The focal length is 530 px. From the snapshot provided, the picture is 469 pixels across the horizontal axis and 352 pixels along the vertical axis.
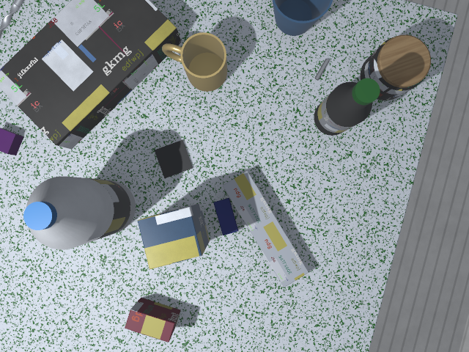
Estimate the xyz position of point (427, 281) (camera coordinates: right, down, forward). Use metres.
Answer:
(0.654, 0.359, 1.780)

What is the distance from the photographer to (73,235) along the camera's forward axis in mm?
607

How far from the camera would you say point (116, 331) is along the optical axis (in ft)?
2.807

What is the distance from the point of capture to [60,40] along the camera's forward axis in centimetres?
79.1

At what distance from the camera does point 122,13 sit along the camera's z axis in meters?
0.792

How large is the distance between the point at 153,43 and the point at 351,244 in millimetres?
447

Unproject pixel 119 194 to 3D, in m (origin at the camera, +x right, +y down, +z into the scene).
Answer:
(-0.167, 0.027, 0.767)

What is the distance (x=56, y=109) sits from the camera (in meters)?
0.788

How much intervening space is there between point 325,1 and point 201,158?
31.1cm

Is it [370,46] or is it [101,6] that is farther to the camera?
[370,46]

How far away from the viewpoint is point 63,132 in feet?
2.580

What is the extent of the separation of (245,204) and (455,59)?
1.307 m

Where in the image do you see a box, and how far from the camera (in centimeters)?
[174,235], 65.5 centimeters

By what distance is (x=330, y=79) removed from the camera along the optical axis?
86.7 cm

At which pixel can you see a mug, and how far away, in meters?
(201,60), 0.864 meters

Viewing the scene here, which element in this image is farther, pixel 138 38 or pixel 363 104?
pixel 138 38

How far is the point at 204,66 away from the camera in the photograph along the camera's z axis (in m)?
0.864

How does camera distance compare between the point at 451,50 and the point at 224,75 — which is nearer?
the point at 224,75

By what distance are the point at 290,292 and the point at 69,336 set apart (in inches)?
14.46
